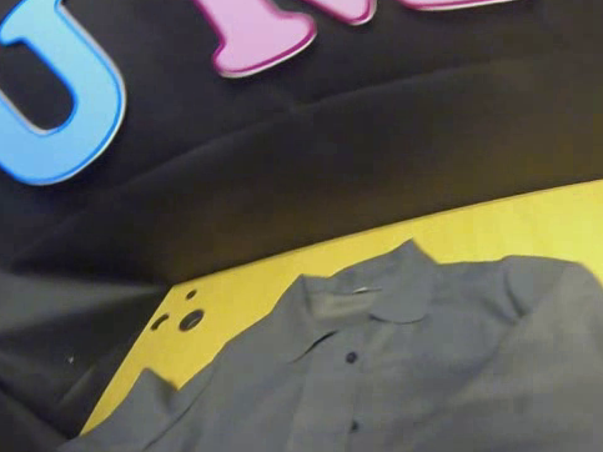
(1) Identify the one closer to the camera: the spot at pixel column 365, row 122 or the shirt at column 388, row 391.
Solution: shirt at column 388, row 391
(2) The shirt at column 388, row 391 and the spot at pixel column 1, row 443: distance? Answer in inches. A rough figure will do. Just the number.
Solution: 38
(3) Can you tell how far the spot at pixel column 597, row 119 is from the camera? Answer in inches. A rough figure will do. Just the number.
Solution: 16
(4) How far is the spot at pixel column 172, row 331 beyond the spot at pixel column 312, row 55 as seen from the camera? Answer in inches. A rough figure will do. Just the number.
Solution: 10
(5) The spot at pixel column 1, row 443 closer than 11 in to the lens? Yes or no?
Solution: no
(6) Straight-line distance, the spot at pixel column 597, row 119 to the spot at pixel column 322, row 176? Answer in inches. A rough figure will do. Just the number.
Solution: 15
